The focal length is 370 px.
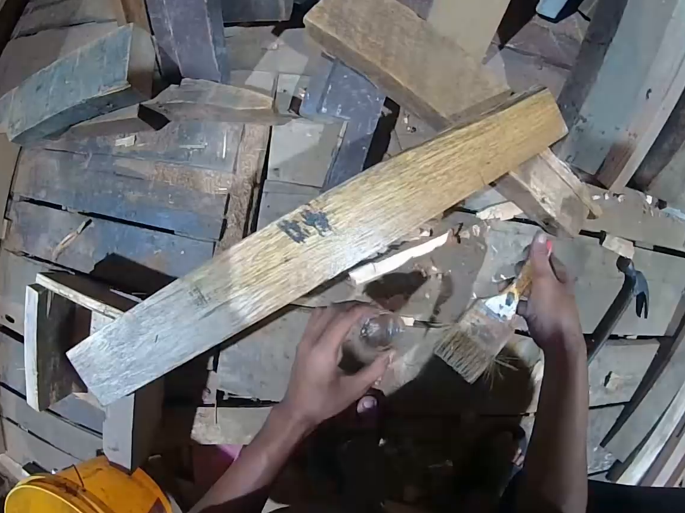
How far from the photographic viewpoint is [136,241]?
0.538 meters

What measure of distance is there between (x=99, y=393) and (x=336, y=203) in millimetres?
377

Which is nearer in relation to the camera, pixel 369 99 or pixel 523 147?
pixel 523 147

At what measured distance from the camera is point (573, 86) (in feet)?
1.430

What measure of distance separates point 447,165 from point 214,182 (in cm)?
35.2

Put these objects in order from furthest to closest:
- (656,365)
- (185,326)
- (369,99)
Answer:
(656,365) > (369,99) > (185,326)

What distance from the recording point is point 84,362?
0.356 m

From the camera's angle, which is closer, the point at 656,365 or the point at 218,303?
the point at 218,303

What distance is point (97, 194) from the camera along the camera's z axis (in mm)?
533

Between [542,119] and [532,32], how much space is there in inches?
10.35

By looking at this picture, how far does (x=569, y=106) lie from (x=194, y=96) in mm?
559

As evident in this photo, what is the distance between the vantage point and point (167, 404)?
1.748ft

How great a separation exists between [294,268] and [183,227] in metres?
0.255

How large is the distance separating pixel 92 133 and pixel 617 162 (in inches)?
35.89

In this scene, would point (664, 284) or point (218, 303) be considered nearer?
point (218, 303)

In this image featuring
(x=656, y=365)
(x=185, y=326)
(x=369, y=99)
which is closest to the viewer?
(x=185, y=326)

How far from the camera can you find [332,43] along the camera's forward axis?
1.426 feet

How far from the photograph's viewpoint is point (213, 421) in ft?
1.775

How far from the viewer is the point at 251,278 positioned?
0.387 meters

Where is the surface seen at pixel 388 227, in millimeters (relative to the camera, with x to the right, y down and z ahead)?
(51, -32, 405)

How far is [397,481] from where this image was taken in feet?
1.820

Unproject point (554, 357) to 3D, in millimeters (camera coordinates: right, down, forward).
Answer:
(239, 118, 357)

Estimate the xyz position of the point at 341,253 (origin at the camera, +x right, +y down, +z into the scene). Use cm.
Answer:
(-0.1, -0.3, 39.9)
